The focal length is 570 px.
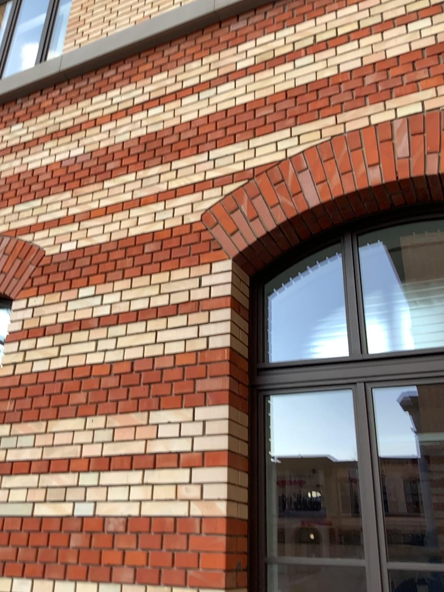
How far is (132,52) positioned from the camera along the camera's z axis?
13.5 ft

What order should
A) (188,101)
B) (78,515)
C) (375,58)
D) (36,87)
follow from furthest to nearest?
1. (36,87)
2. (188,101)
3. (375,58)
4. (78,515)

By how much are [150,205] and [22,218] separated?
1.07 m

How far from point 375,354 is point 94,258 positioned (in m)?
1.75

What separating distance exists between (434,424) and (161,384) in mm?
1972

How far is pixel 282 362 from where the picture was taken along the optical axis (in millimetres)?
3028

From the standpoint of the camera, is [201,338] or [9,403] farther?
[9,403]

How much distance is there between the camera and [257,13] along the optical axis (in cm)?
367

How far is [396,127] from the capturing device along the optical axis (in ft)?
9.47

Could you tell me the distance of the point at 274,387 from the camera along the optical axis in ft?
9.67

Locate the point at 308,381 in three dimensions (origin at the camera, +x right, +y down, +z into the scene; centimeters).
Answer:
(44, 43, 289)

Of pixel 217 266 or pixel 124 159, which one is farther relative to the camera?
pixel 124 159

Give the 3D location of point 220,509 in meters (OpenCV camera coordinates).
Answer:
(-0.01, 0.95, 2.56)

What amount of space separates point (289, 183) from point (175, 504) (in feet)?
5.64

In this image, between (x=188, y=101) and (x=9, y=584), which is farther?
(x=188, y=101)

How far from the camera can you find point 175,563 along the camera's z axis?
2.54 m

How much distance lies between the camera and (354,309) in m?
2.95

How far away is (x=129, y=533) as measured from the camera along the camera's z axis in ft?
8.78

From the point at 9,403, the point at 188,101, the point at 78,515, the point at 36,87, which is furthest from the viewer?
the point at 36,87

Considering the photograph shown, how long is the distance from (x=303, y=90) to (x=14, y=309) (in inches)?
87.8

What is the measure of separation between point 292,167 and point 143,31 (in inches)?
71.9

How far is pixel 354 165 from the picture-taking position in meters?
2.92

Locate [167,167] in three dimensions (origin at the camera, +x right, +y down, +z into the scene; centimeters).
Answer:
(-34, -80, 349)
